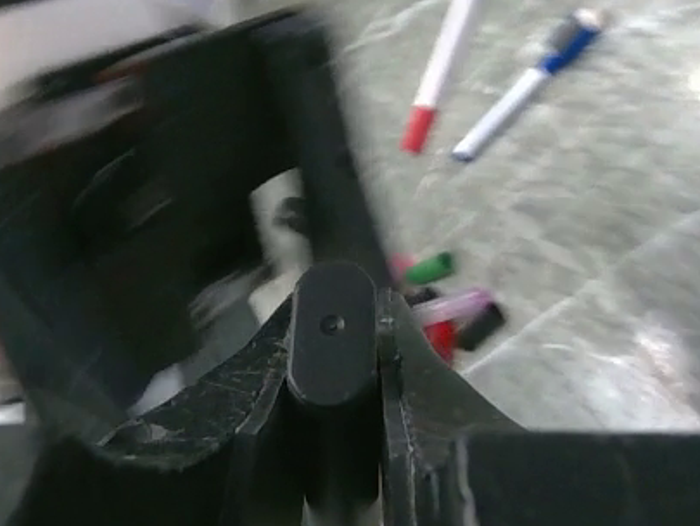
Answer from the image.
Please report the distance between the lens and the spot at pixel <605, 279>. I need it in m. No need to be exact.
approximately 0.31 meters
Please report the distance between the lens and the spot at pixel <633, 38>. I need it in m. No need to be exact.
approximately 0.32 meters
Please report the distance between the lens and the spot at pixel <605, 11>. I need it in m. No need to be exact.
approximately 0.34 meters
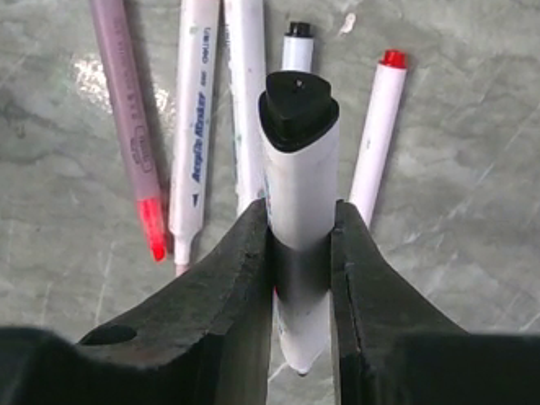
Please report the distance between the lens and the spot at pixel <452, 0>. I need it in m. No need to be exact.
approximately 0.20 meters
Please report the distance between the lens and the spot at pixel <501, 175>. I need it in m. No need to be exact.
approximately 0.22 meters
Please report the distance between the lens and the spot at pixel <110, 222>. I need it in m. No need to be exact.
approximately 0.26 meters
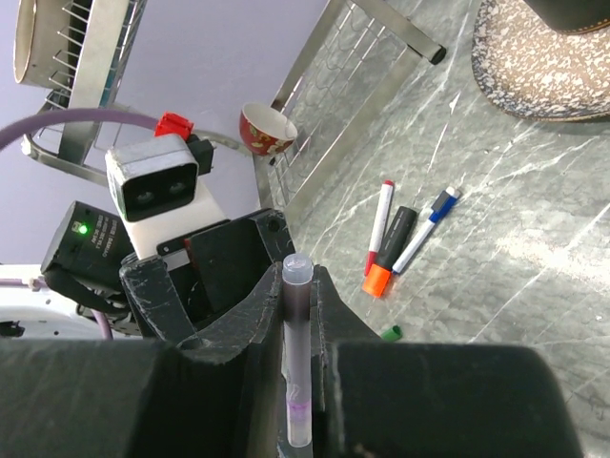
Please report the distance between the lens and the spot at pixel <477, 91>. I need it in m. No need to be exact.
approximately 0.40 meters
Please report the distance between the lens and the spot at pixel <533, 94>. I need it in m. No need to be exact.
approximately 0.33 meters
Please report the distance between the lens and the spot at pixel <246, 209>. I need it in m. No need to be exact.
approximately 0.90 meters
